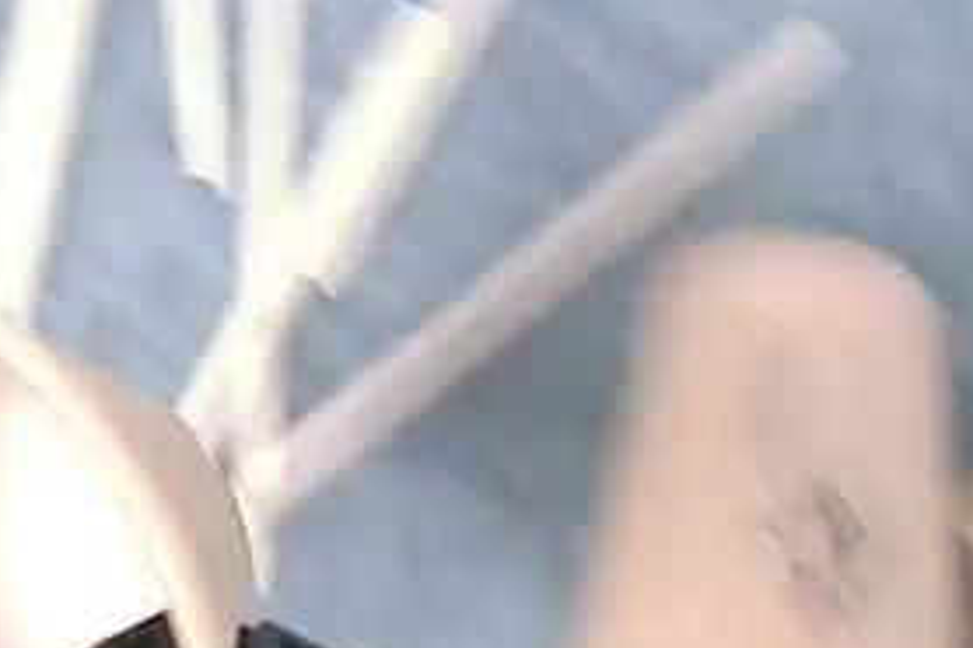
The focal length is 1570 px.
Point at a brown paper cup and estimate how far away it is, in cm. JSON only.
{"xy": [764, 642], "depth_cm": 26.6}
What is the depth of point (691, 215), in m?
0.354
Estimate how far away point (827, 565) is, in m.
0.273
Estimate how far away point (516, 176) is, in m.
0.354
